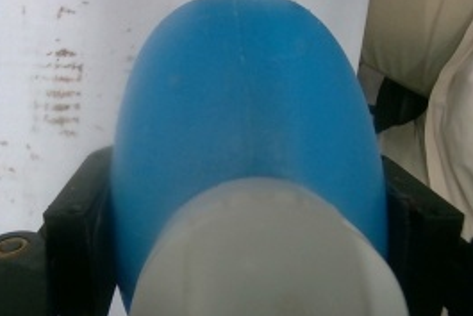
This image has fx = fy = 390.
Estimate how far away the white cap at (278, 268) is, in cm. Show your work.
Physical size ≈ 3.7 cm
Edge pixels: (143, 268), (388, 268)
Size in pixels = 388 − 143 = 245 px
Distance from the camera = focal length × physical size ÷ size in pixels = 390 × 3.7 ÷ 245 = 5.9 cm
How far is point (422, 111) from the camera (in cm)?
48.9
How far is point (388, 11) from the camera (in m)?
0.43
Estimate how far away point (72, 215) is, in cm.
7.1
